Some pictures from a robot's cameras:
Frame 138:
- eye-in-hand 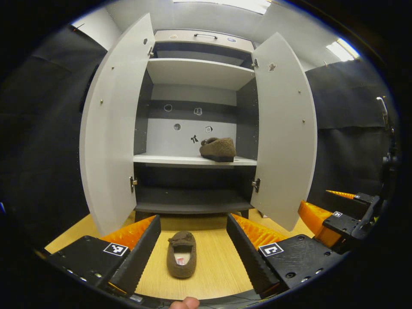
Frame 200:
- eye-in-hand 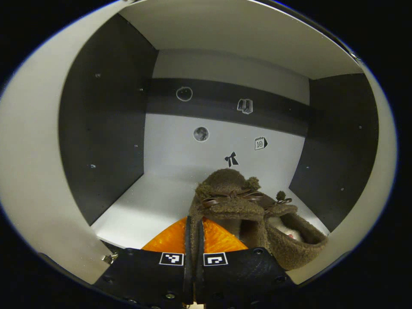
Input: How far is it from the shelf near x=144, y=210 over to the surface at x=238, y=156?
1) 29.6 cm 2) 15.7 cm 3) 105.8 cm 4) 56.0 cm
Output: 1) 29.6 cm
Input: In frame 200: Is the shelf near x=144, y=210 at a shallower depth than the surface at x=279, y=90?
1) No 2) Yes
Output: 2) Yes
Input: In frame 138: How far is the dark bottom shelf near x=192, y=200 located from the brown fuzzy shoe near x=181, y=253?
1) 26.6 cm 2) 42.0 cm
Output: 1) 26.6 cm
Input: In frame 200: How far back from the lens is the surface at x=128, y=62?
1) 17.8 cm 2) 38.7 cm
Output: 1) 17.8 cm
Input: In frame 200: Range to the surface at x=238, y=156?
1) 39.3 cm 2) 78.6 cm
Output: 1) 39.3 cm
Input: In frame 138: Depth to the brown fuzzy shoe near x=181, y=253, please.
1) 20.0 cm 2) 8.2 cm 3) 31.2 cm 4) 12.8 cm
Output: 3) 31.2 cm
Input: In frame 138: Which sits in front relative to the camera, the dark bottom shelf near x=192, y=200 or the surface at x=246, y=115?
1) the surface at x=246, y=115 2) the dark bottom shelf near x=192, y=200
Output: 2) the dark bottom shelf near x=192, y=200
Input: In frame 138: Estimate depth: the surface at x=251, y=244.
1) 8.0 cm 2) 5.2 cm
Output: 1) 8.0 cm
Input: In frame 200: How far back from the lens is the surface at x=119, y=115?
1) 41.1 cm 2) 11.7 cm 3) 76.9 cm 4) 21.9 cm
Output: 4) 21.9 cm
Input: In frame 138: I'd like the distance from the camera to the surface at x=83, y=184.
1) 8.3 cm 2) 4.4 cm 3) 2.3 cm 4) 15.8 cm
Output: 4) 15.8 cm
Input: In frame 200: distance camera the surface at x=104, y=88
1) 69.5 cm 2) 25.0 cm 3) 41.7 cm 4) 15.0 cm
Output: 4) 15.0 cm
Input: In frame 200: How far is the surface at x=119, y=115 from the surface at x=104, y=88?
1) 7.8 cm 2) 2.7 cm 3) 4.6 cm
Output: 1) 7.8 cm
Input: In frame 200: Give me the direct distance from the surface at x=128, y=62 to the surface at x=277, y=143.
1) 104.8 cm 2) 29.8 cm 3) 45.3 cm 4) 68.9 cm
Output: 3) 45.3 cm
